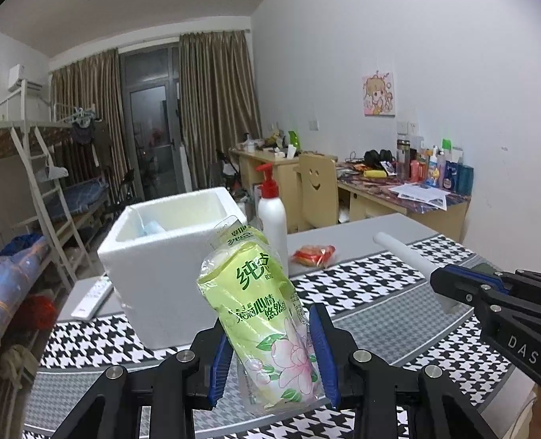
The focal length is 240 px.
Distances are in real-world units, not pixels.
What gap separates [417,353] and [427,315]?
8.3 centimetres

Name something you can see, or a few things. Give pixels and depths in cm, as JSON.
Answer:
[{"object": "green floral-printed plastic tissue pack", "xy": [267, 319], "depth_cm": 8.9}]

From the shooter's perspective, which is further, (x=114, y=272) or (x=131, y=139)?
(x=131, y=139)

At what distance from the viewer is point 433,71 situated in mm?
946

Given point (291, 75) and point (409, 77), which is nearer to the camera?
point (409, 77)

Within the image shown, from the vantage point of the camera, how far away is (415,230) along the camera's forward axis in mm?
587

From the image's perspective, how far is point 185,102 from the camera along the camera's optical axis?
327.9 cm

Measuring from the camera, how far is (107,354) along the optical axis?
0.855 ft

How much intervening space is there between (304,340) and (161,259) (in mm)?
198

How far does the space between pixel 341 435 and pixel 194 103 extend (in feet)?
12.951

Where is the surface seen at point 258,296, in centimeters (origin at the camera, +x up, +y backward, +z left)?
(-3.1, -9.4, 0.5)

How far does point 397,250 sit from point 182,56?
13.379 feet

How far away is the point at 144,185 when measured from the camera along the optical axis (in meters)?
3.602

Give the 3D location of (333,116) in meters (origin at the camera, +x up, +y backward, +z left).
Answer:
(0.921, -1.972, -0.545)

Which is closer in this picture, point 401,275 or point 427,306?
point 427,306

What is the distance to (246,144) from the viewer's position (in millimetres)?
3000

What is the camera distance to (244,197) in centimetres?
267.5

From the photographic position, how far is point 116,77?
2.706 metres
